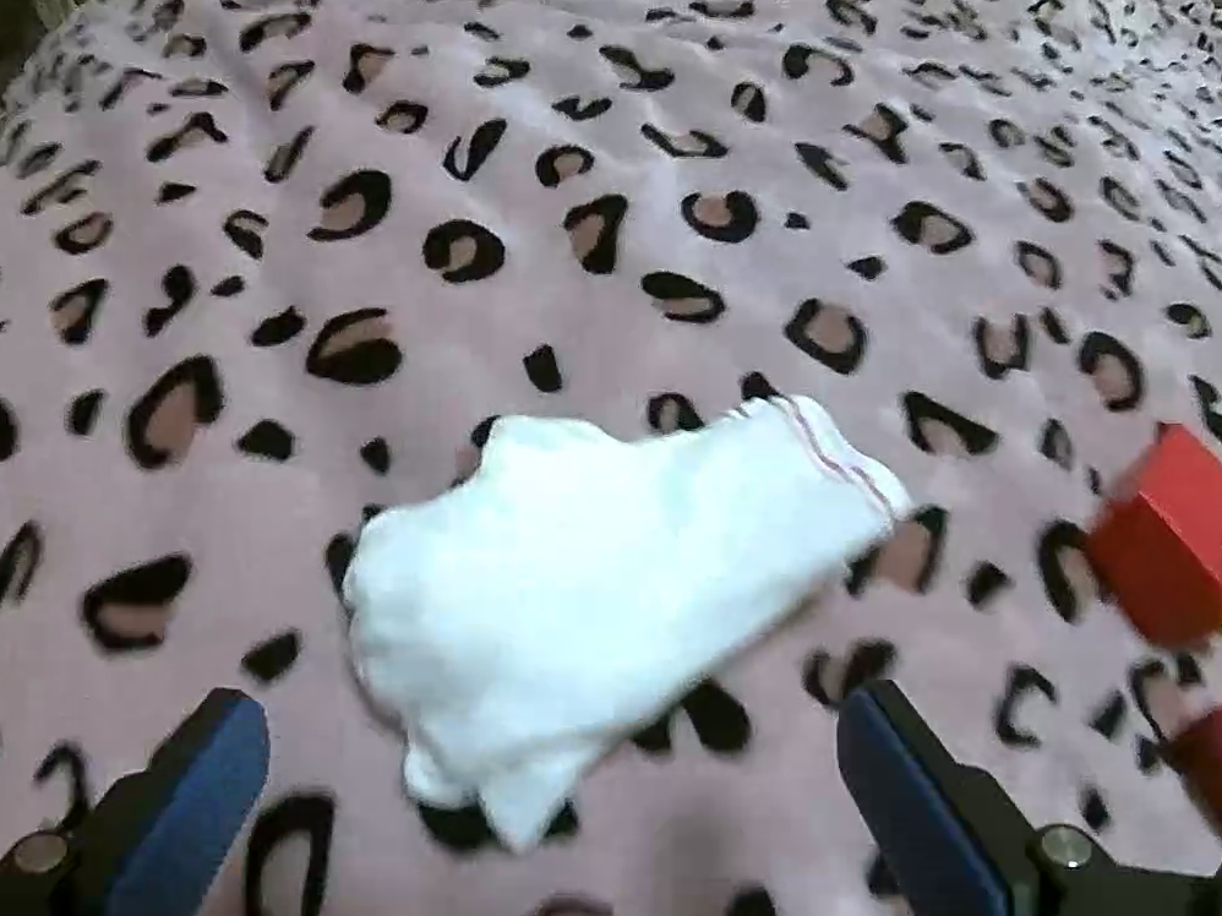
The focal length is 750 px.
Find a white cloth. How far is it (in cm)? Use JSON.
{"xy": [544, 609], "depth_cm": 15.5}
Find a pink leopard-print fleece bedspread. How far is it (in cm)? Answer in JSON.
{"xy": [632, 110], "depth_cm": 29.6}
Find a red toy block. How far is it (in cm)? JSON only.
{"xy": [1176, 536], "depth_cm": 16.8}
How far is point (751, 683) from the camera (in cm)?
18.1
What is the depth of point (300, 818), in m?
0.163
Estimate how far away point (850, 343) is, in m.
0.237
